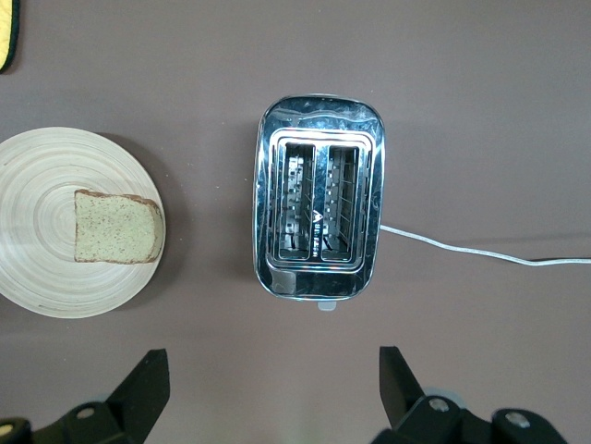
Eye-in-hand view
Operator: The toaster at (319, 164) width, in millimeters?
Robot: 154
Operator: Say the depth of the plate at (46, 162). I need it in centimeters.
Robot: 56.2
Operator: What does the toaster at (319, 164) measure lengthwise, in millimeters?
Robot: 247
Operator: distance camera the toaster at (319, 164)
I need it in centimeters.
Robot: 42.0
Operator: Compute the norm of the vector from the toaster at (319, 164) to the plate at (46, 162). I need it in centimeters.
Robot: 44.7
